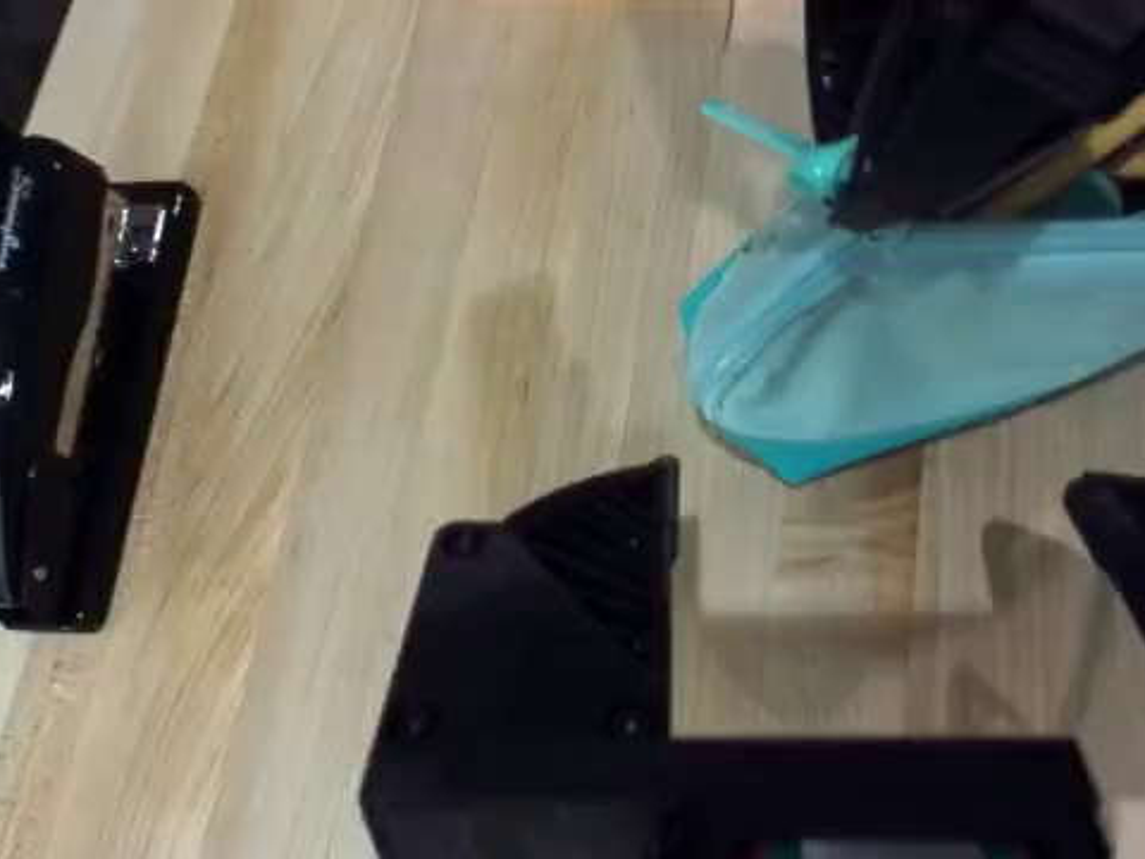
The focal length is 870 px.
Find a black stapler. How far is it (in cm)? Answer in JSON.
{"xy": [91, 239], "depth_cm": 32.6}
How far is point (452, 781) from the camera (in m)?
0.105
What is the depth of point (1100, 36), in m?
0.134
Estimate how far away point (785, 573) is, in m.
0.294
